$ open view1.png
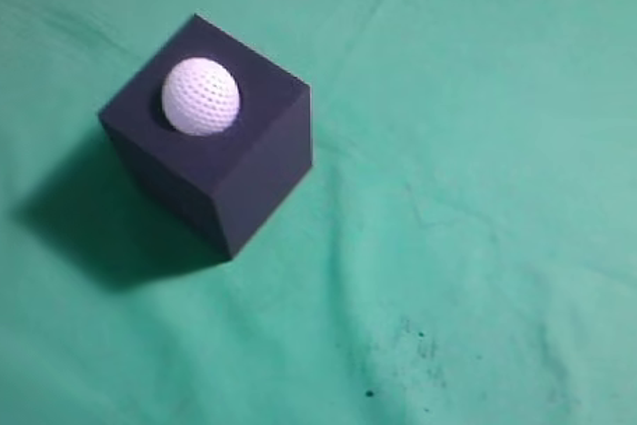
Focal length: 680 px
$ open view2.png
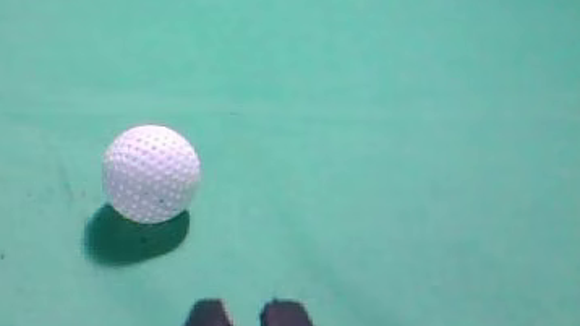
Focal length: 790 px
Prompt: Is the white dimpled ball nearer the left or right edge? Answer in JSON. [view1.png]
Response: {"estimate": "left"}

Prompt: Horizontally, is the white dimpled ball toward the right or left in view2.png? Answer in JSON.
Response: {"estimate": "left"}

